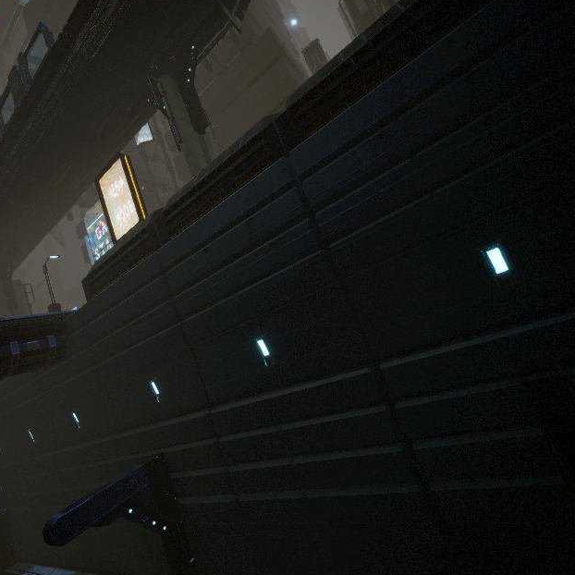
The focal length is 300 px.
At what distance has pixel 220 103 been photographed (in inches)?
921

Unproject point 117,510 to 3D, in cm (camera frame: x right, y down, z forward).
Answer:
(-546, 717, 957)

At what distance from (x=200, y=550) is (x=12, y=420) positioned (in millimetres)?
15685

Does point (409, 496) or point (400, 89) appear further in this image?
point (409, 496)

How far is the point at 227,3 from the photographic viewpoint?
14475 mm

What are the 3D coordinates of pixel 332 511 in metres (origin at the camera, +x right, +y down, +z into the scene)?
(1.18, 5.92, 7.89)

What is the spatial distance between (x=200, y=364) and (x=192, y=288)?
2661mm

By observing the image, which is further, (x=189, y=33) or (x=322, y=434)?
(x=189, y=33)

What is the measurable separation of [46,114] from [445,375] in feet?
74.1

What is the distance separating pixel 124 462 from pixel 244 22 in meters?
29.3

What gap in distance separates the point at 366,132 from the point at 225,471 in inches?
427

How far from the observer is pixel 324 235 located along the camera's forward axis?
7.54 metres

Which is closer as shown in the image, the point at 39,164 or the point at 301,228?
the point at 301,228

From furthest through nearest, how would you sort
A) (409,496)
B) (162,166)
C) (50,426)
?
(162,166), (50,426), (409,496)

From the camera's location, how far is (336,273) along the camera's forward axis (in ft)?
25.5

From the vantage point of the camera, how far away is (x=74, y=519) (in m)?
8.50

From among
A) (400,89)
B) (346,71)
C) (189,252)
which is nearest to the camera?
(400,89)

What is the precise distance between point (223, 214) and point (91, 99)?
14.0 meters

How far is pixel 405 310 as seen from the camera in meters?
6.90

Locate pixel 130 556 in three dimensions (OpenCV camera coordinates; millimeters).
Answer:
(-6863, 11790, 13050)

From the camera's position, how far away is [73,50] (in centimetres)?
1413

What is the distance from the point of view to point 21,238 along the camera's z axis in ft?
83.9

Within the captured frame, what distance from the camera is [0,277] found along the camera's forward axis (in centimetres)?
2778
